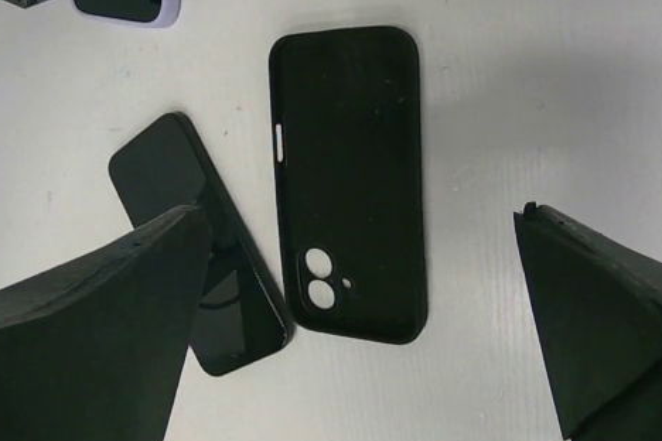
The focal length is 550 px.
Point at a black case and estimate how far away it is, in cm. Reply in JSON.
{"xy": [345, 85], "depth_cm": 26.1}
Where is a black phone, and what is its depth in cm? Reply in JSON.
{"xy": [163, 170], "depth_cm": 31.6}
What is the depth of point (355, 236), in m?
0.27
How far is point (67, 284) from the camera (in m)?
0.09
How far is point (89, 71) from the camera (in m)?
0.34
